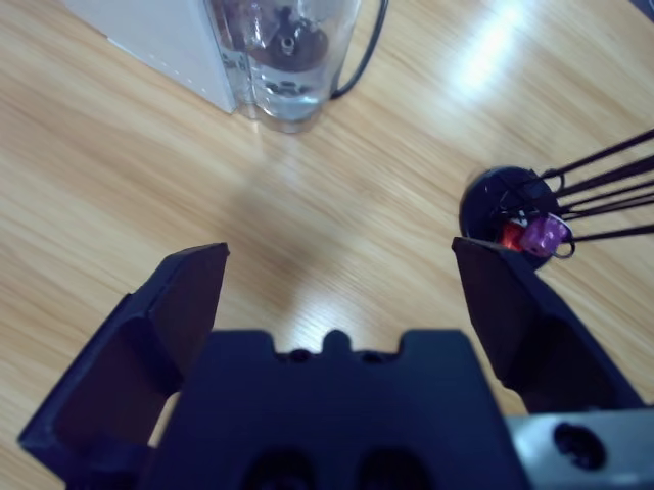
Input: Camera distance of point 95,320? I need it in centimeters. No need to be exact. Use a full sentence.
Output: The distance from the camera to point 95,320 comes out to 25 centimeters.
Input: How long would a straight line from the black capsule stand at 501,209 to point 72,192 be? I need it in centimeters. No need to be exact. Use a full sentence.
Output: The direct distance between the black capsule stand at 501,209 and point 72,192 works out to 38 centimeters.
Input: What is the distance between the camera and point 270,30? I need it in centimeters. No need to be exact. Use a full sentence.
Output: From the viewpoint of this photo, point 270,30 is 16 centimeters away.
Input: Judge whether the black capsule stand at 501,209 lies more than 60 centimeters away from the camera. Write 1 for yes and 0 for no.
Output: 0
